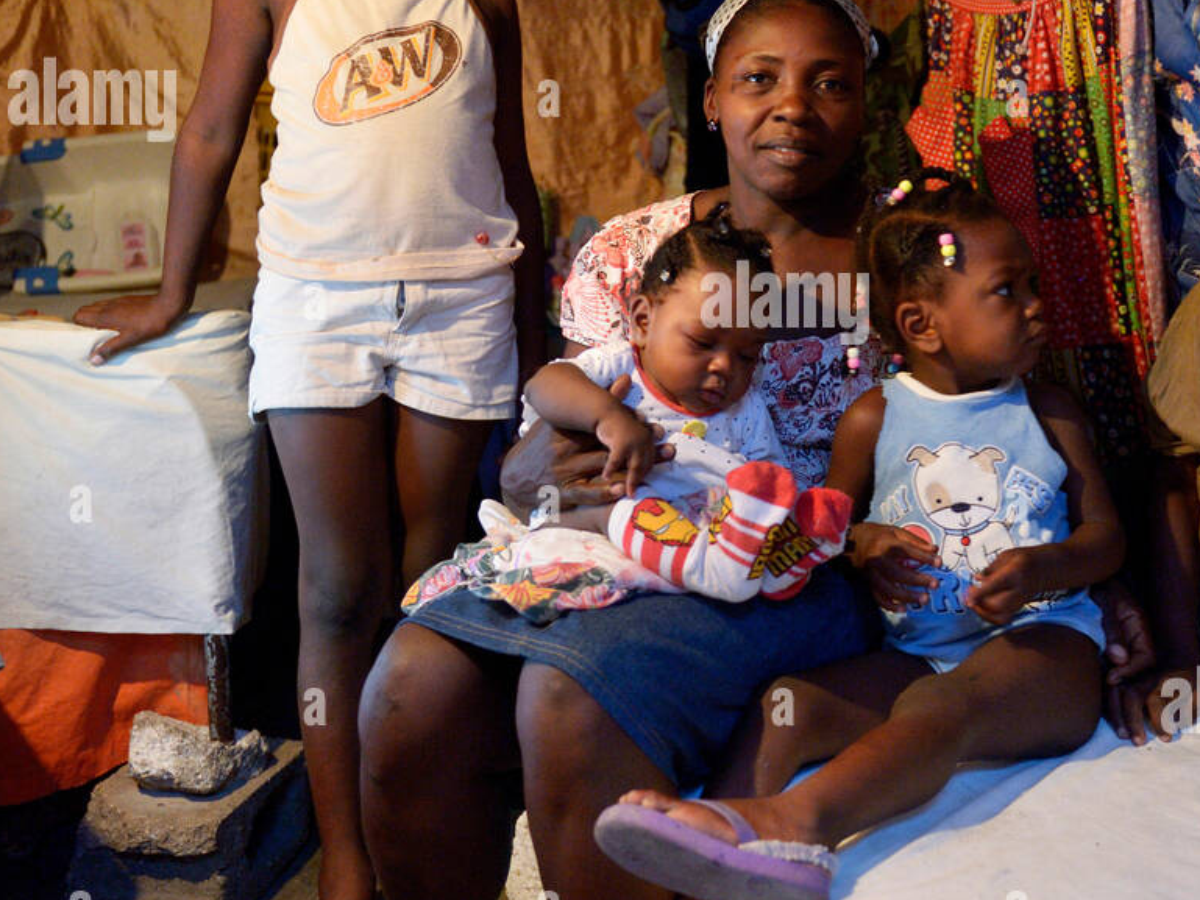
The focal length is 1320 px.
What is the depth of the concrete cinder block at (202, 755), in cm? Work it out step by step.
Opposite edges: (129, 739), (265, 766)
Real size: about 28.7 cm
Size in the image = sqrt((265 - 129)^2 + (766 - 739)^2) = 139 px
Depth = focal length * real size / size in the image = 1320 * 28.7 / 139 = 272.5 cm
